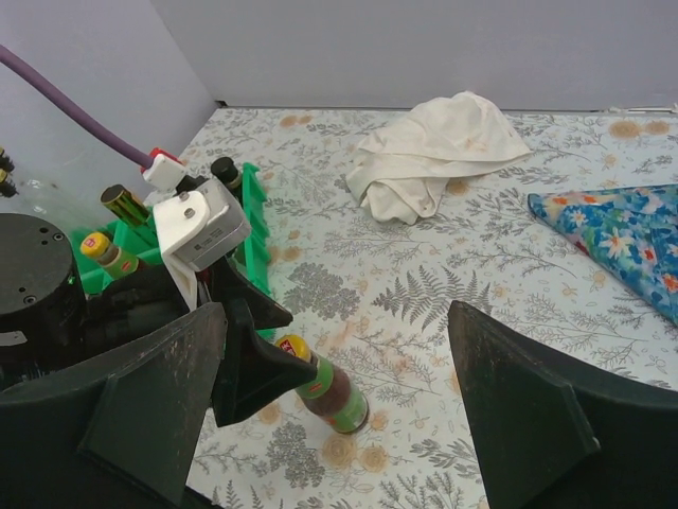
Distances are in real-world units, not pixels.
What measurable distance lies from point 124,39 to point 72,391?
3.181 ft

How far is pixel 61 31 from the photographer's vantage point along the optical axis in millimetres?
730

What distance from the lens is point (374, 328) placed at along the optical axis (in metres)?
0.552

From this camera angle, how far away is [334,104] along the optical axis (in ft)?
2.927

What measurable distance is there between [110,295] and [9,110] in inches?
25.50

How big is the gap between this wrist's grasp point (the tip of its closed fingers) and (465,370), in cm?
4.8

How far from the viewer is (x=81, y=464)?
6.7 centimetres

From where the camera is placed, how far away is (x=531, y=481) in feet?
0.286

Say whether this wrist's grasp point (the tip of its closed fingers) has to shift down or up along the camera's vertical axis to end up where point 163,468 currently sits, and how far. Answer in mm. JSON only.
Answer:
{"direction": "down", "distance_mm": 31}

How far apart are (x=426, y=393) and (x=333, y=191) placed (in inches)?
15.06

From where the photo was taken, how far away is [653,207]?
1.712 ft

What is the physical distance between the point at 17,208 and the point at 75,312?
2.140 ft

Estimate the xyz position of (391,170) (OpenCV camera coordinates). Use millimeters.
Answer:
(78, -133, 621)

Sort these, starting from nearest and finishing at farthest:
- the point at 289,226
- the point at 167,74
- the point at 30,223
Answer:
the point at 30,223, the point at 289,226, the point at 167,74

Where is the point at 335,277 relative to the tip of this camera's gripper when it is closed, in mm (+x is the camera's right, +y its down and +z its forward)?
(-5, 8, 470)

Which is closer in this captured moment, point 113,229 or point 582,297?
point 582,297

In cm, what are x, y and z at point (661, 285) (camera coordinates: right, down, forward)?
(35.5, 2.9, 45.4)

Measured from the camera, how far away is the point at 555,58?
2.086 ft

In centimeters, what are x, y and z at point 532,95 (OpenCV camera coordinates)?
(32.7, -27.6, 69.9)

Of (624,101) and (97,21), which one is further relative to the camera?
(97,21)

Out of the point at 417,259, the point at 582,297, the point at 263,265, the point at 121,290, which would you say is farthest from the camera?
the point at 263,265

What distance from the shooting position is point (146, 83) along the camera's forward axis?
888mm

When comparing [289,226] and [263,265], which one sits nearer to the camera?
[263,265]

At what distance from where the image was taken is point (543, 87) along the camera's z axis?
679mm

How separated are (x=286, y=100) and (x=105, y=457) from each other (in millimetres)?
953

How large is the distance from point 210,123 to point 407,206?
60.3cm

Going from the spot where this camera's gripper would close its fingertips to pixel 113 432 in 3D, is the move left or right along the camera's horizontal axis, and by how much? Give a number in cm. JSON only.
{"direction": "left", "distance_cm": 4.1}
